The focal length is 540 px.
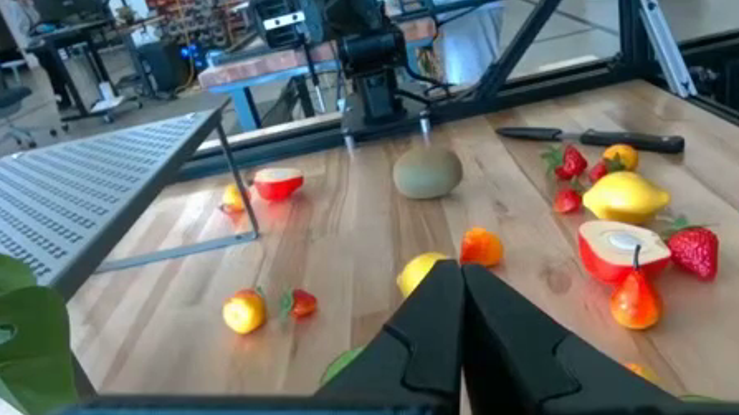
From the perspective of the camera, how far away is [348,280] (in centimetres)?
45.0

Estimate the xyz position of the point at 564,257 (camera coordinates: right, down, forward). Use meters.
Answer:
(0.150, 0.038, 0.400)

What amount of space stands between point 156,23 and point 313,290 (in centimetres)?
470.8

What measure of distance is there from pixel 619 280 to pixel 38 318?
1.019 feet

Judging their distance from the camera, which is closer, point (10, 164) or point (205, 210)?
point (10, 164)

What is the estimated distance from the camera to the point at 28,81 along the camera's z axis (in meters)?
4.801

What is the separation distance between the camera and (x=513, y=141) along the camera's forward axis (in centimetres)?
63.4

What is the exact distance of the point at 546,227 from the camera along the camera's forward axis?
17.54 inches

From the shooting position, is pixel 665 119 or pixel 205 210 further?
pixel 205 210

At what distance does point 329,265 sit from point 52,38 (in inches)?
193.24

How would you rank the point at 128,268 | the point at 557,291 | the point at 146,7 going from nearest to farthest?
the point at 557,291, the point at 128,268, the point at 146,7

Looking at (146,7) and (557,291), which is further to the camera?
(146,7)

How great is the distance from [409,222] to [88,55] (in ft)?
16.079

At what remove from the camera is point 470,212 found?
503mm

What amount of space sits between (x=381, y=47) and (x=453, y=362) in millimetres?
673

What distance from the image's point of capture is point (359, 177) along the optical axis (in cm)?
64.9

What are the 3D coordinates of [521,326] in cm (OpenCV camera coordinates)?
(2.2, 1.7, 7.5)

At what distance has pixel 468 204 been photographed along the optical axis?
51.8cm

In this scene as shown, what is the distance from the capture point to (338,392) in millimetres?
59

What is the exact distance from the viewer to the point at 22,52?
181.04 inches

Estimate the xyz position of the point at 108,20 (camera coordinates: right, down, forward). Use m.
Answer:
(-2.103, -1.515, 4.464)

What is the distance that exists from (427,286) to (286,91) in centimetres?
256.5

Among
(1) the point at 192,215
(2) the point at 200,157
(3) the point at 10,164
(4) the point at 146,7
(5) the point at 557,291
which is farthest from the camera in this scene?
(4) the point at 146,7
